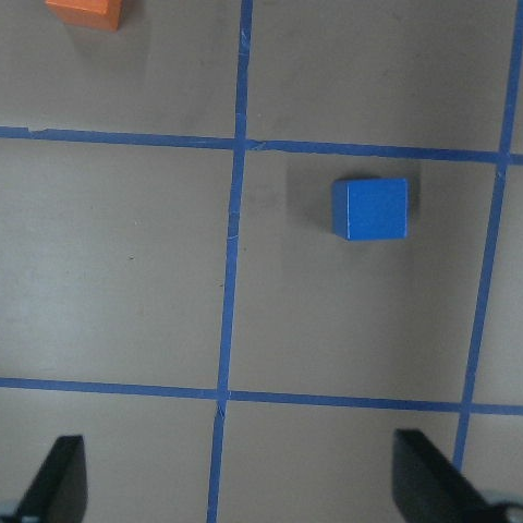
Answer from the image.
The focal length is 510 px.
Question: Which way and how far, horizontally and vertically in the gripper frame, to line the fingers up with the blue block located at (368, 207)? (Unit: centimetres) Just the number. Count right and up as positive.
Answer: 12.3, 7.6

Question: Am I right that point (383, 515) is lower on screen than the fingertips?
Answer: yes

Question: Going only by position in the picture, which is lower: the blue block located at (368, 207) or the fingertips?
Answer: the fingertips

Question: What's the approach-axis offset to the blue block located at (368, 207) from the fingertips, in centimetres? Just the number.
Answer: 25.9

